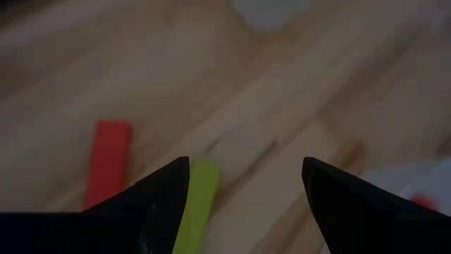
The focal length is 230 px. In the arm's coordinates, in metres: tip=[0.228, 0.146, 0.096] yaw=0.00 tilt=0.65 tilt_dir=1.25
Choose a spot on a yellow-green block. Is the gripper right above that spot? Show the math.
Yellow-green block: at (195, 204)
Spot straight below the gripper: (214, 178)
Gap right in the picture ≈ -0.015 m
Gap up in the picture ≈ -0.022 m
Picture right, in the arm's axes = (cos(yaw), sin(yaw)) = (cos(0.00), sin(0.00)) = (1.000, 0.000)
Picture up, in the arm's axes = (-sin(yaw), cos(yaw)) = (0.000, 1.000)
Move = gap right · picture right + gap up · picture up = -0.015 · (1.000, 0.000) + (-0.022) · (0.000, 1.000) = (-0.015, -0.022) m
Target = tip + move = (0.228, 0.146) + (-0.015, -0.022) = (0.213, 0.124) m
Length of the move = √((-0.015)² + (-0.022)²) = 0.027 m
Lined up (within 0.02 m)? 0.027 ≥ 0.02, so no
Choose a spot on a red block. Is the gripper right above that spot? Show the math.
Red block: at (106, 164)
Spot straight below the gripper: (214, 178)
Gap right in the picture ≈ -0.088 m
Gap up in the picture ≈ 0.010 m
Picture right, in the arm's axes = (cos(yaw), sin(yaw)) = (cos(0.00), sin(0.00)) = (1.000, 0.000)
Picture up, in the arm's axes = (-sin(yaw), cos(yaw)) = (0.000, 1.000)
Move = gap right · picture right + gap up · picture up = -0.088 · (1.000, 0.000) + 0.010 · (0.000, 1.000) = (-0.088, 0.010) m
Target = tip + move = (0.228, 0.146) + (-0.088, 0.010) = (0.140, 0.156) m
Length of the move = √((-0.088)² + 0.010²) = 0.089 m
Lined up (within 0.02 m)? 0.089 ≥ 0.02, so no
